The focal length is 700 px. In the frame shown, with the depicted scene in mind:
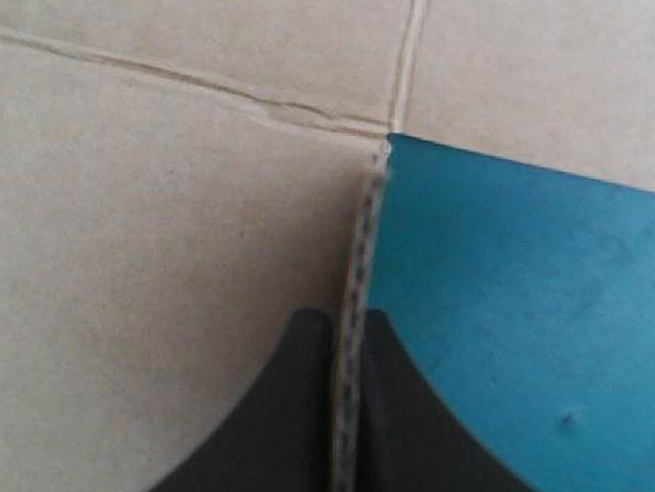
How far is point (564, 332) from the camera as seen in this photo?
0.155 meters

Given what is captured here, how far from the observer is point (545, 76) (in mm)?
138

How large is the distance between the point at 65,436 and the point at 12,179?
0.062 metres

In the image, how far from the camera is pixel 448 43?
0.138 metres

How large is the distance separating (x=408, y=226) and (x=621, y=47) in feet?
0.179

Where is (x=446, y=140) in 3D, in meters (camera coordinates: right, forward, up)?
(0.025, 0.144, 0.022)

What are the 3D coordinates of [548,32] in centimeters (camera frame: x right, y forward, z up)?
(4.3, 13.5, 4.2)

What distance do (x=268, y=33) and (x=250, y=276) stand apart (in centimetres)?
5.2

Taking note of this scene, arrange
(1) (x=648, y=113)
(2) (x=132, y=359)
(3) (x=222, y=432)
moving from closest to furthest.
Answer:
1. (3) (x=222, y=432)
2. (1) (x=648, y=113)
3. (2) (x=132, y=359)

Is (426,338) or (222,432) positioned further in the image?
(426,338)

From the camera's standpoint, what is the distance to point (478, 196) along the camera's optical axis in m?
0.146

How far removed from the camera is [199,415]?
0.552 feet

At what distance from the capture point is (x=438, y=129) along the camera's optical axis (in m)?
0.143

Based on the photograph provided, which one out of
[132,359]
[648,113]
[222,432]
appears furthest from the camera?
[132,359]

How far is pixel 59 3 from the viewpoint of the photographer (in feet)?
0.464

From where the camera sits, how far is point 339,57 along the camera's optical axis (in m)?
0.141

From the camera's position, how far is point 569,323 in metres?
0.154

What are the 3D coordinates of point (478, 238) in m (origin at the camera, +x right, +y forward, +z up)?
(0.032, 0.149, 0.002)

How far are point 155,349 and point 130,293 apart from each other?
0.014 metres

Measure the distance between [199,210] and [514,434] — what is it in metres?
0.086

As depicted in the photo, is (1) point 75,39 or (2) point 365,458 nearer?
(2) point 365,458

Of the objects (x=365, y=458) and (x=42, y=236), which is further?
(x=42, y=236)

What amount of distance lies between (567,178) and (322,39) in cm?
5.7
